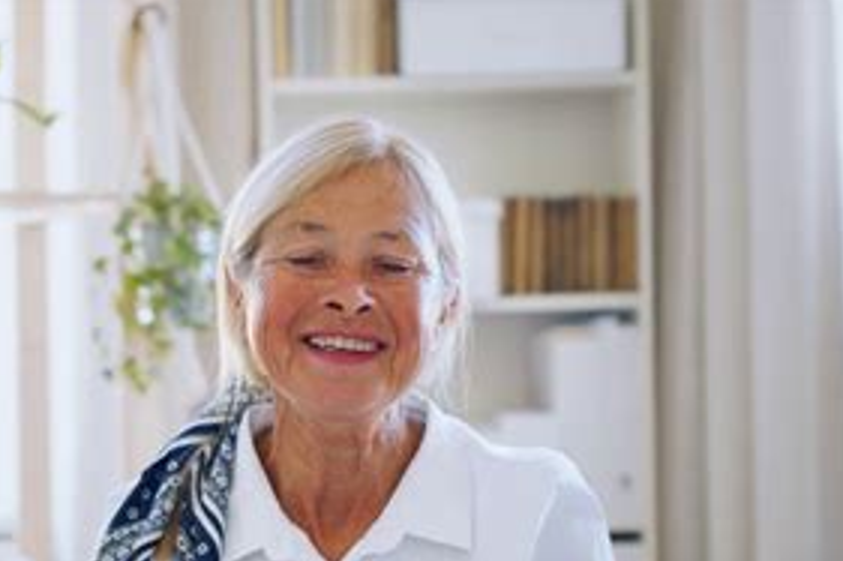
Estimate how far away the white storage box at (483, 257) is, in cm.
304.3
